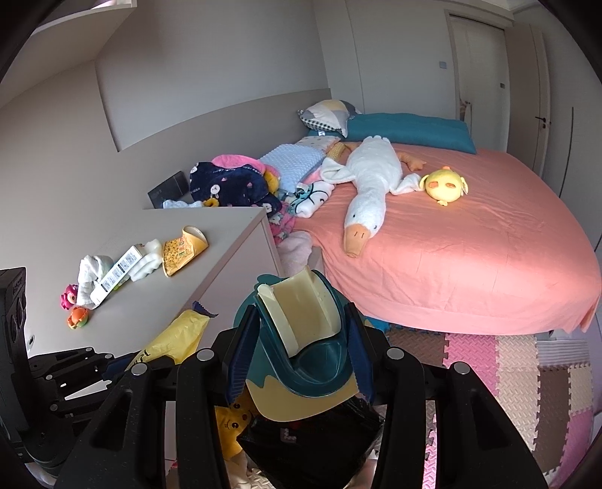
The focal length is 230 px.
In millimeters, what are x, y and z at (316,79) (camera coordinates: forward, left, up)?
(1900, -158, 1790)

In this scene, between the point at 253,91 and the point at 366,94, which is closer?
the point at 253,91

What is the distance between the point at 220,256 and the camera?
0.349 metres

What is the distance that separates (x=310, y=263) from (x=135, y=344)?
61.7 centimetres

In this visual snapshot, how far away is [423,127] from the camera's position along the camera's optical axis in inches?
56.16

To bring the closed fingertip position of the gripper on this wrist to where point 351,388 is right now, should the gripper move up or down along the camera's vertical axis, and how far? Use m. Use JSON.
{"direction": "down", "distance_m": 0.033}

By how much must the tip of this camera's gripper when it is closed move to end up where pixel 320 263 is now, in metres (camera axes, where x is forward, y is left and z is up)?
(0.703, -0.066, -0.001)

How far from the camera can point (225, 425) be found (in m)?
0.629

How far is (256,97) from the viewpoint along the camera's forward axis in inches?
43.47

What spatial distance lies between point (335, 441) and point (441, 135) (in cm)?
199.3

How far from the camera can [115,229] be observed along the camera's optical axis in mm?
544

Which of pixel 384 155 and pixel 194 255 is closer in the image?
pixel 194 255

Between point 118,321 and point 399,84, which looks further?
point 399,84

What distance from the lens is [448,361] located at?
30.02 inches

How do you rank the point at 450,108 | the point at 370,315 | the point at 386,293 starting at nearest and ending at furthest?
the point at 386,293 → the point at 370,315 → the point at 450,108

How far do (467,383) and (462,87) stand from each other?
14.197 ft

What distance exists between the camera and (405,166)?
1.150m

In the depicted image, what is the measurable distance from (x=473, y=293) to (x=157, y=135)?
49.92 inches

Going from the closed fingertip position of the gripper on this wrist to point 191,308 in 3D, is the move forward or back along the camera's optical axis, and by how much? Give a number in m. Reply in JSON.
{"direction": "forward", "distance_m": 0.163}

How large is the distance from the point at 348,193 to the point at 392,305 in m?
0.512

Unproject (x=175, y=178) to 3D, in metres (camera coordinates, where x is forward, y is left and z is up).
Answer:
(0.731, 0.461, 0.275)

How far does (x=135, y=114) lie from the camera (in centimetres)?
50.8

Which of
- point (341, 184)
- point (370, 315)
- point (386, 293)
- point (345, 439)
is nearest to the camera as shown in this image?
point (345, 439)

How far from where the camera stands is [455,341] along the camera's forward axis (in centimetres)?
81.9

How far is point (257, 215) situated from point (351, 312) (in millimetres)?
355

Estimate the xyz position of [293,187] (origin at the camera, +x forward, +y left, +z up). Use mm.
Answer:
(891, 32, 259)

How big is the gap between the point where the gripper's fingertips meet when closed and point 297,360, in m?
0.027
